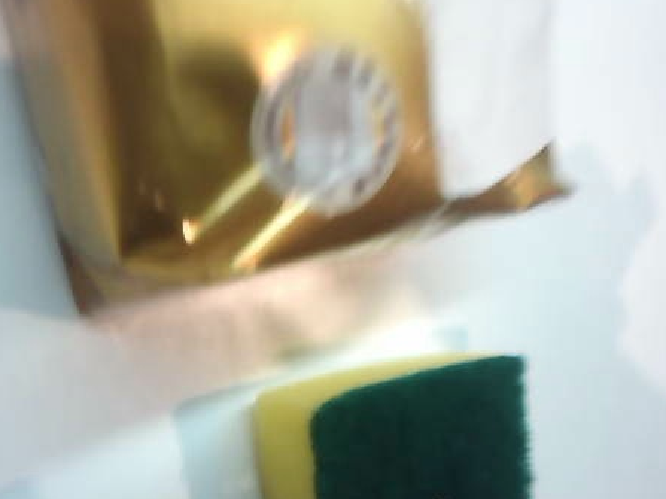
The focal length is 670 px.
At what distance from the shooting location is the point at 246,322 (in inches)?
6.48

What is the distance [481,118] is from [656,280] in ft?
0.618

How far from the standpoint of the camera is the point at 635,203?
0.907ft

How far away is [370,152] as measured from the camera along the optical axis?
0.107 m

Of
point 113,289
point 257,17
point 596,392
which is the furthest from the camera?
point 596,392

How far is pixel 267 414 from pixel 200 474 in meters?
0.021

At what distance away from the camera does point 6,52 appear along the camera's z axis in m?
0.133

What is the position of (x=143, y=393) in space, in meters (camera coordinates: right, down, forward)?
(-0.042, 0.032, 0.147)

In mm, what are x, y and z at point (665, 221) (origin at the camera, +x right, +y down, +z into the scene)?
(136, -11, 290)

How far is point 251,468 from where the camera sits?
163 mm

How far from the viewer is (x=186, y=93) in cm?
10.0

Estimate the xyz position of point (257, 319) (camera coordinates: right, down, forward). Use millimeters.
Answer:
(-19, 17, 166)

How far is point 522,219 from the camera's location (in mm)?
233

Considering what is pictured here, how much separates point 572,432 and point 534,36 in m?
0.151

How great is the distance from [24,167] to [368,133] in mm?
73

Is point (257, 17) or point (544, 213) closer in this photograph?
point (257, 17)

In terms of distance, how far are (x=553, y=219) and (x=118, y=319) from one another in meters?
0.160

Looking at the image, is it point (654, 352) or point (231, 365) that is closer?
point (231, 365)

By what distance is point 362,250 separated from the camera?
0.393 ft

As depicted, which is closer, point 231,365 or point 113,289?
point 113,289

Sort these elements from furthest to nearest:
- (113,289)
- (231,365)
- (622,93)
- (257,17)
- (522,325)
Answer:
(622,93) > (522,325) > (231,365) > (113,289) > (257,17)

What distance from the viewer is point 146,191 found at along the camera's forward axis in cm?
10.5

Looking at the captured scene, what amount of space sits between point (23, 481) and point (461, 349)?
13.0 centimetres
